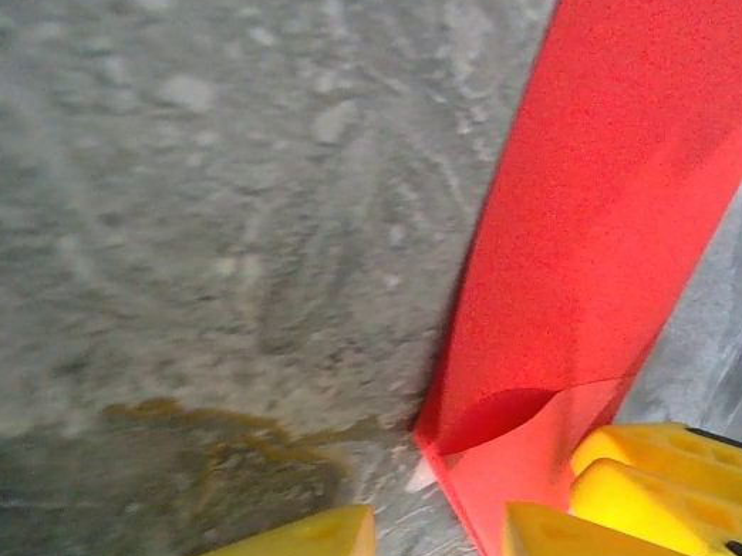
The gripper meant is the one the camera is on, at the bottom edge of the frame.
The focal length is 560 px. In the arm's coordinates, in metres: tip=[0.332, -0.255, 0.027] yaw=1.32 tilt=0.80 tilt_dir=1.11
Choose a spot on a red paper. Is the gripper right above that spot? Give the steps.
Red paper: pixel (663, 81)
Going straight down, the gripper lands at: (385, 490)
Offset right in the picture ≈ 0.071 m
Offset up in the picture ≈ 0.060 m
Picture right, in the arm's axes = (cos(yaw), sin(yaw)) = (cos(1.32), sin(1.32)) = (0.248, 0.969)
Picture up, in the arm's axes = (-sin(yaw), cos(yaw)) = (-0.969, 0.248)
Move = offset right × picture right + offset up × picture up = 0.071 × (0.248, 0.969) + 0.060 × (-0.969, 0.248) = (-0.041, 0.084) m
Goal = tip + move = (0.332, -0.255) + (-0.041, 0.084) = (0.291, -0.171) m
Length of the move = √((-0.041)² + 0.084²) = 0.093 m
Lined up (within 0.02 m)? 0.093 ≥ 0.02, so no
